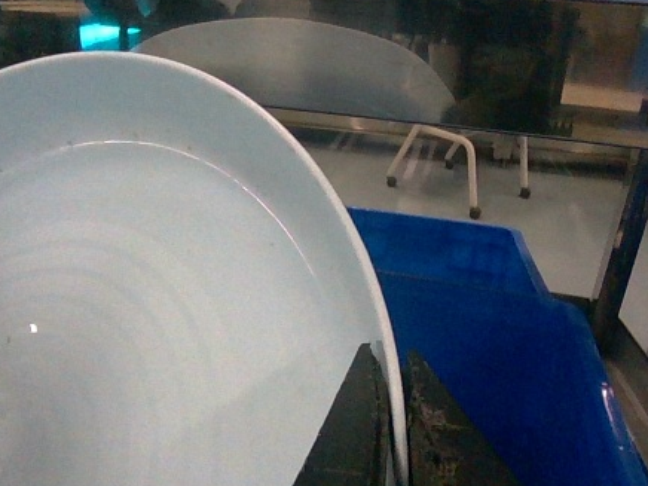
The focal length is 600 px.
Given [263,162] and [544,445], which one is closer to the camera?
[263,162]

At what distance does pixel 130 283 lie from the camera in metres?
0.13

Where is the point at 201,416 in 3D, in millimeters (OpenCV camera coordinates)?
(-24, 34, 118)

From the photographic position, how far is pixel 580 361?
47.7 centimetres

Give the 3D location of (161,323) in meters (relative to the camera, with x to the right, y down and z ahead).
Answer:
(-0.035, 0.017, 0.128)

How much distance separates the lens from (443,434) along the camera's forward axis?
0.251 feet

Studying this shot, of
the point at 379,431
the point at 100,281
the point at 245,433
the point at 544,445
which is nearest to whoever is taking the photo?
the point at 379,431

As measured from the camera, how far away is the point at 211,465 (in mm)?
114

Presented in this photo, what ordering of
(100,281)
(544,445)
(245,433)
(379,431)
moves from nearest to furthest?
1. (379,431)
2. (245,433)
3. (100,281)
4. (544,445)

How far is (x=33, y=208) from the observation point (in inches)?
5.79

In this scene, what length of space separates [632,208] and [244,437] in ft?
3.20

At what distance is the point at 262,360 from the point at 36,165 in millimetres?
79

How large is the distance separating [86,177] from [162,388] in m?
0.06

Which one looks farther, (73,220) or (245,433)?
(73,220)

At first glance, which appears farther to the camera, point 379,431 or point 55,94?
point 55,94

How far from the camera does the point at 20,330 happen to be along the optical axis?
0.457ft

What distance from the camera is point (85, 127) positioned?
14.3 cm

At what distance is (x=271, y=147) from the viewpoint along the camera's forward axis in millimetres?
112

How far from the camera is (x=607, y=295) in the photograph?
936 mm

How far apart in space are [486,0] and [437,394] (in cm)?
14.9

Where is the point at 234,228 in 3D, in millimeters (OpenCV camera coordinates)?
(-19, -3, 126)

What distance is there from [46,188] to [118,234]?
2.5 centimetres

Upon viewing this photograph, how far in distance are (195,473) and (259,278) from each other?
0.04m
